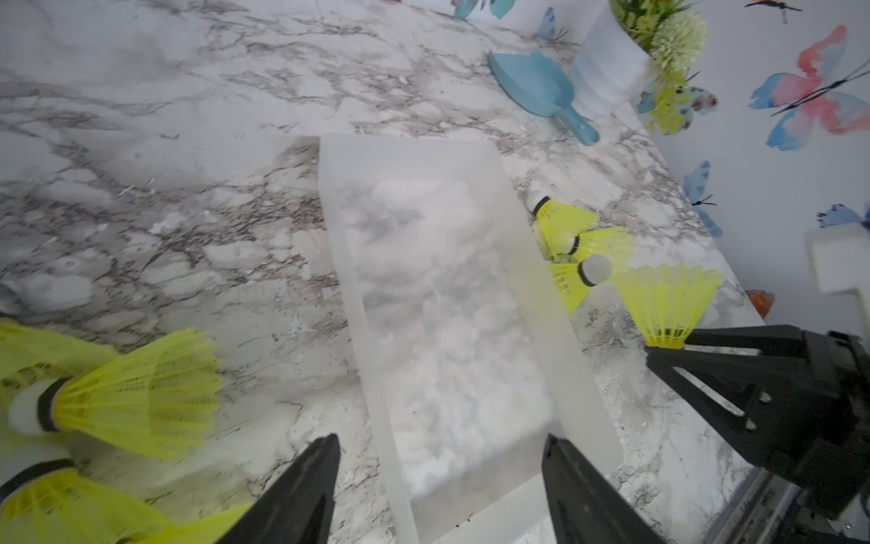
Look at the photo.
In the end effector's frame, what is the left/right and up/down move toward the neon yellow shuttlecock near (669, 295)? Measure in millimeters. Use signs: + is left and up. -166, -23
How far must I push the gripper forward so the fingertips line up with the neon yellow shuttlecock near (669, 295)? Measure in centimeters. 12.9
